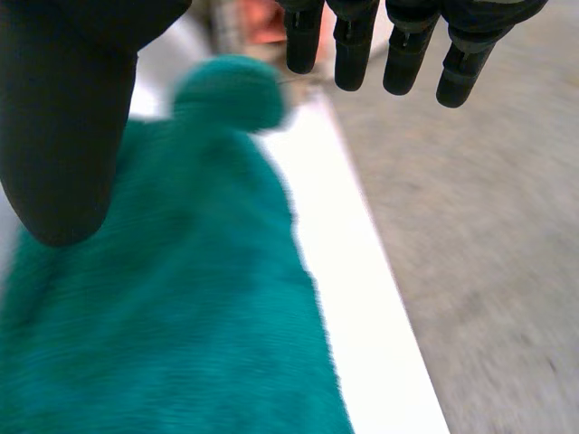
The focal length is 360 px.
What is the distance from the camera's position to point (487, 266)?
57.6 centimetres

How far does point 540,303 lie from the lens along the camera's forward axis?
1.713ft

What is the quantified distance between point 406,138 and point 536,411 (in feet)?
1.645

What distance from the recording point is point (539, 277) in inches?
20.97

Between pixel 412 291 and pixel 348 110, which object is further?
pixel 348 110

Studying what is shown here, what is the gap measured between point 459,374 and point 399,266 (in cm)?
19.6

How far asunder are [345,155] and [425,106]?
191mm

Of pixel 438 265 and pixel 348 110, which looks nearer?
pixel 438 265

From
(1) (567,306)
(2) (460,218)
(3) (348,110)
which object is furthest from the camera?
(3) (348,110)

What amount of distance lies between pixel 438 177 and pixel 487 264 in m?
0.181

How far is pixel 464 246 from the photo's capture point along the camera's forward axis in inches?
23.82

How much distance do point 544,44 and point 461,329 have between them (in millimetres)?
527

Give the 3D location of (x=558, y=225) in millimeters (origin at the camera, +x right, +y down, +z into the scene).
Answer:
(416, 18, 540)

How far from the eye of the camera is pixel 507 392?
0.510m

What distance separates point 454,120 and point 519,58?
0.154 meters

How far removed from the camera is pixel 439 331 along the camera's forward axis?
58.6cm

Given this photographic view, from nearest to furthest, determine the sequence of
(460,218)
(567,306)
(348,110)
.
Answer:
(567,306)
(460,218)
(348,110)

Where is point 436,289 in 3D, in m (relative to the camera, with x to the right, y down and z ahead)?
(0.257, 0.130, 0.608)

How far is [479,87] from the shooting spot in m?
0.677

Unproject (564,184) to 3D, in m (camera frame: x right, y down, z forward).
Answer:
(0.434, -0.046, 0.552)

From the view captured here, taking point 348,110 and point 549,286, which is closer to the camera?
point 549,286

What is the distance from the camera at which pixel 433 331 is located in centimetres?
59.0

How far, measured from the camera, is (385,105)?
30.88 inches
